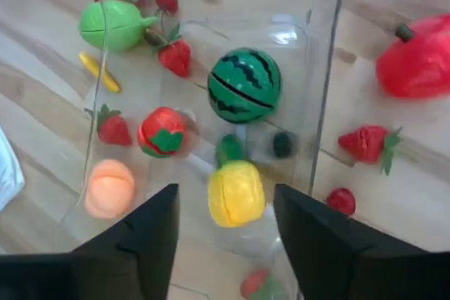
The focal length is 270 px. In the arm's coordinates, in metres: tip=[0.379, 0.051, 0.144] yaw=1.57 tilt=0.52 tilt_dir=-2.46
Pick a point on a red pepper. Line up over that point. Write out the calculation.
Red pepper: pixel (431, 57)
Where the gripper would land: (275, 175)
Error right in the picture ≈ 0.106 m
Error up in the picture ≈ 0.082 m
Picture right, in the arm's axes = (cos(yaw), sin(yaw)) = (cos(1.57), sin(1.57)) = (0.001, 1.000)
Picture up, in the arm's axes = (-sin(yaw), cos(yaw)) = (-1.000, 0.001)
Move = error right × picture right + error up × picture up = 0.106 × (0.001, 1.000) + 0.082 × (-1.000, 0.001) = (-0.082, 0.106) m
New position = tip + move = (0.379, 0.051) + (-0.082, 0.106) = (0.297, 0.157) m
Length of the move = √((-0.082)² + 0.106²) = 0.134 m
Lined up before moving (within 0.02 m)? 0.134 ≥ 0.02, so no
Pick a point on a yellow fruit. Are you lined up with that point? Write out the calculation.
Yellow fruit: pixel (236, 193)
Where the gripper would land: (275, 175)
Error right in the picture ≈ -0.026 m
Error up in the picture ≈ -0.012 m
Picture right, in the arm's axes = (cos(yaw), sin(yaw)) = (cos(1.57), sin(1.57)) = (0.001, 1.000)
Picture up, in the arm's axes = (-sin(yaw), cos(yaw)) = (-1.000, 0.001)
Move = error right × picture right + error up × picture up = -0.026 × (0.001, 1.000) + (-0.012) × (-1.000, 0.001) = (0.012, -0.026) m
New position = tip + move = (0.379, 0.051) + (0.012, -0.026) = (0.391, 0.025) m
Length of the move = √(0.012² + (-0.026)²) = 0.029 m
Lined up (within 0.02 m)? 0.029 ≥ 0.02, so no
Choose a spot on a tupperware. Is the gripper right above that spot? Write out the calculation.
Tupperware: pixel (322, 92)
Where the gripper would land: (275, 175)
Error right in the picture ≈ 0.041 m
Error up in the picture ≈ 0.075 m
Picture right, in the arm's axes = (cos(yaw), sin(yaw)) = (cos(1.57), sin(1.57)) = (0.001, 1.000)
Picture up, in the arm's axes = (-sin(yaw), cos(yaw)) = (-1.000, 0.001)
Move = error right × picture right + error up × picture up = 0.041 × (0.001, 1.000) + 0.075 × (-1.000, 0.001) = (-0.075, 0.041) m
New position = tip + move = (0.379, 0.051) + (-0.075, 0.041) = (0.304, 0.092) m
Length of the move = √((-0.075)² + 0.041²) = 0.085 m
Lined up (within 0.02 m)? 0.085 ≥ 0.02, so no
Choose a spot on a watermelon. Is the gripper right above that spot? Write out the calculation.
Watermelon: pixel (244, 85)
Where the gripper would land: (275, 175)
Error right in the picture ≈ -0.015 m
Error up in the picture ≈ 0.070 m
Picture right, in the arm's axes = (cos(yaw), sin(yaw)) = (cos(1.57), sin(1.57)) = (0.001, 1.000)
Picture up, in the arm's axes = (-sin(yaw), cos(yaw)) = (-1.000, 0.001)
Move = error right × picture right + error up × picture up = -0.015 × (0.001, 1.000) + 0.070 × (-1.000, 0.001) = (-0.070, -0.015) m
New position = tip + move = (0.379, 0.051) + (-0.070, -0.015) = (0.309, 0.036) m
Length of the move = √((-0.070)² + (-0.015)²) = 0.072 m
Lined up (within 0.02 m)? 0.072 ≥ 0.02, so no
